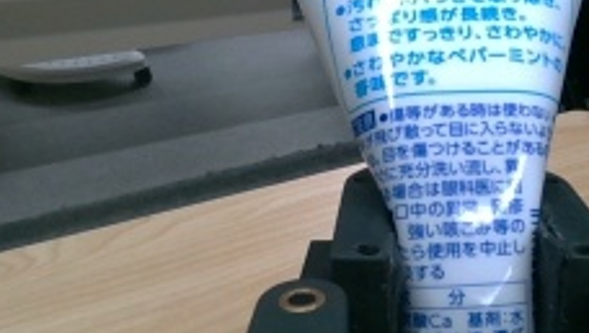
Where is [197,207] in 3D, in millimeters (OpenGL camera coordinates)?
(-66, -29, -413)

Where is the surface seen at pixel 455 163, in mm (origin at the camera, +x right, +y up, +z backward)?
(23, 0, -78)

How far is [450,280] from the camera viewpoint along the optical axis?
0.078 m

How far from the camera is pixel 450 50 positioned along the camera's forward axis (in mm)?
79

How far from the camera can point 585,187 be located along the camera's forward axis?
0.421 meters

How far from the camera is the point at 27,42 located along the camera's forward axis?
3.947 ft

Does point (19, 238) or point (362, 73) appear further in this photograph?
point (19, 238)

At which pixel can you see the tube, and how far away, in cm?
[445, 104], 7.9 cm

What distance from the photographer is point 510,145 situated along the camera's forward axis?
0.077 meters

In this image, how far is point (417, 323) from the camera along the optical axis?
0.264ft

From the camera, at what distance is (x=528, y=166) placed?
7.8 cm

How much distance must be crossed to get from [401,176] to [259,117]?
1490 millimetres

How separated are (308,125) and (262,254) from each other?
116.3cm

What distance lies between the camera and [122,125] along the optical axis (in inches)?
60.76

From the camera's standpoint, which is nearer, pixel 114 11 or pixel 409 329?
pixel 409 329

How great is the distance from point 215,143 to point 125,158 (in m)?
0.212

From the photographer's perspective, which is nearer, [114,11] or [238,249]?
[238,249]
